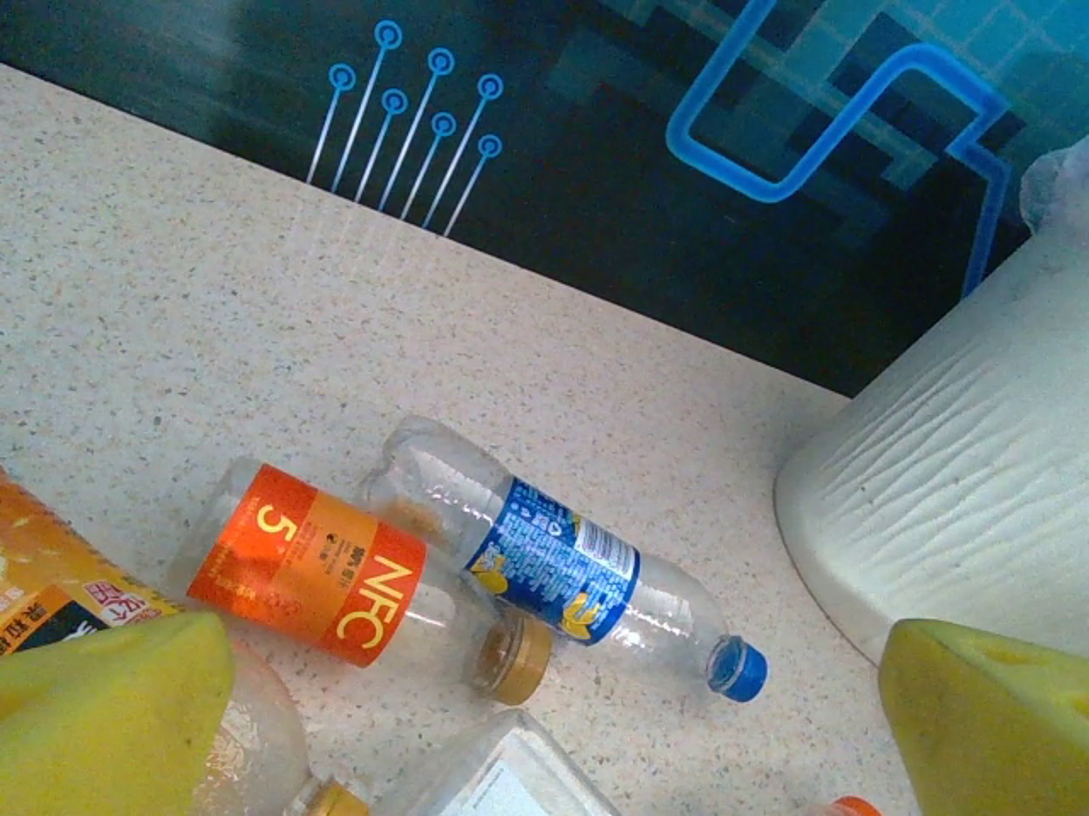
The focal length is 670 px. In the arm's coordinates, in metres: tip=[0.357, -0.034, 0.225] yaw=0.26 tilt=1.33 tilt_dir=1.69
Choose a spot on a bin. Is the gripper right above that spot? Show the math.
Bin: pixel (970, 459)
Spot straight below the gripper: below the picture
Gap right in the picture ≈ 0.290 m
Gap up in the picture ≈ 0.204 m
Picture right, in the arm's axes = (cos(yaw), sin(yaw)) = (cos(0.26), sin(0.26)) = (0.966, 0.257)
Picture up, in the arm's axes = (-sin(yaw), cos(yaw)) = (-0.257, 0.966)
Move = gap right × picture right + gap up × picture up = 0.290 × (0.966, 0.257) + 0.204 × (-0.257, 0.966) = (0.228, 0.272) m
Target = tip + move = (0.357, -0.034) + (0.228, 0.272) = (0.585, 0.238) m
Length of the move = √(0.228² + 0.272²) = 0.355 m
Lined up (within 0.02 m)? 0.355 ≥ 0.02, so no
